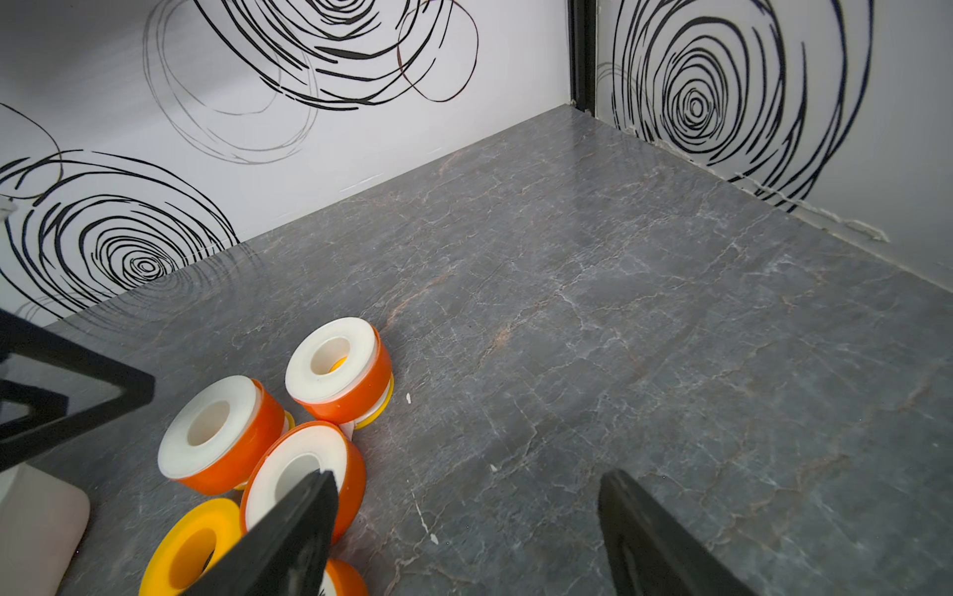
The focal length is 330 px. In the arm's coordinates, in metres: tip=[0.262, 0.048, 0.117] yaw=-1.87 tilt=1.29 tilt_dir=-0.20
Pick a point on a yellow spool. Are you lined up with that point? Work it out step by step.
Yellow spool: at (203, 537)
Spot straight below the gripper: (536, 569)
Gap right in the image ≈ -0.200 m
Gap up in the image ≈ 0.018 m
Image right, in the arm's axes = (cos(yaw), sin(yaw)) = (cos(-1.87), sin(-1.87)) = (-0.295, -0.956)
Image up, in the arm's axes = (-sin(yaw), cos(yaw)) = (0.956, -0.295)
Move = gap right × image right + gap up × image up = -0.200 × (-0.295, -0.956) + 0.018 × (0.956, -0.295) = (0.076, 0.186) m
Target = tip + move = (0.262, 0.048) + (0.076, 0.186) = (0.338, 0.234) m
Length of the move = √(0.076² + 0.186²) = 0.201 m
Lined up (within 0.02 m)? 0.201 ≥ 0.02, so no
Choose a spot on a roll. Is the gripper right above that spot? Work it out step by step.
Roll: at (226, 427)
Spot straight below the gripper: (536, 569)
Gap right in the image ≈ -0.189 m
Gap up in the image ≈ 0.069 m
Image right, in the arm's axes = (cos(yaw), sin(yaw)) = (cos(-1.87), sin(-1.87)) = (-0.295, -0.956)
Image up, in the arm's axes = (-sin(yaw), cos(yaw)) = (0.956, -0.295)
Move = gap right × image right + gap up × image up = -0.189 × (-0.295, -0.956) + 0.069 × (0.956, -0.295) = (0.122, 0.160) m
Target = tip + move = (0.262, 0.048) + (0.122, 0.160) = (0.384, 0.208) m
Length of the move = √(0.122² + 0.160²) = 0.201 m
Lined up (within 0.02 m)? 0.201 ≥ 0.02, so no
